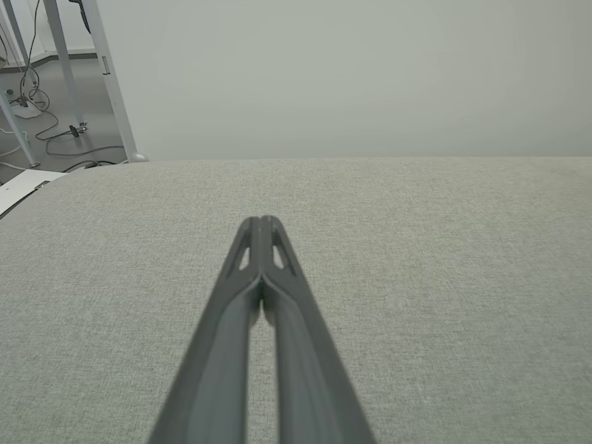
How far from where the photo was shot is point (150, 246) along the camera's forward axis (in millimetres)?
308

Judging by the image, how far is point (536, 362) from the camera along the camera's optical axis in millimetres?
239

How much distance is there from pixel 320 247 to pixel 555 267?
194 millimetres

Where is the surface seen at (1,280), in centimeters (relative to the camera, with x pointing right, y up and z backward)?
(-27.7, -5.7, -27.3)

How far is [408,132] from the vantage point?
2.244 feet

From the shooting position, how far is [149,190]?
1.282 feet

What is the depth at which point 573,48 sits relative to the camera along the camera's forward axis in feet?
1.916

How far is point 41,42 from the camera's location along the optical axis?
2.069m

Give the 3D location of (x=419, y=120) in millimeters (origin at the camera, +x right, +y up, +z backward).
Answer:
(237, 198, -667)

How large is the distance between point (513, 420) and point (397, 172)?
0.286 meters

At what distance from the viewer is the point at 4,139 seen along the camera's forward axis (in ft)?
4.284

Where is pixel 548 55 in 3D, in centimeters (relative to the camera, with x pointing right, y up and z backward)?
(42.7, 28.4, -59.1)

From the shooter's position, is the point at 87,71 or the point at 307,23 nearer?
the point at 307,23

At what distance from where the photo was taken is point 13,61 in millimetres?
1884

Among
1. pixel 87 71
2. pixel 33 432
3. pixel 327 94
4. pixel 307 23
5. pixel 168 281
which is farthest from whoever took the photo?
pixel 87 71

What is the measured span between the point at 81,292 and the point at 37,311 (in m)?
0.036

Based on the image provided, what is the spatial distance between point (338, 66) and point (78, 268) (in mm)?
533

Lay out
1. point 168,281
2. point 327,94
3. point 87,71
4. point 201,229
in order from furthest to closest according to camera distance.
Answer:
point 87,71, point 327,94, point 201,229, point 168,281

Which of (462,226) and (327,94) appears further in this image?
(327,94)

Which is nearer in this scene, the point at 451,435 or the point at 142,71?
the point at 451,435

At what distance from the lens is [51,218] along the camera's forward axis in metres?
0.349

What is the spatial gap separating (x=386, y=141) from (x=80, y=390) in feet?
2.145
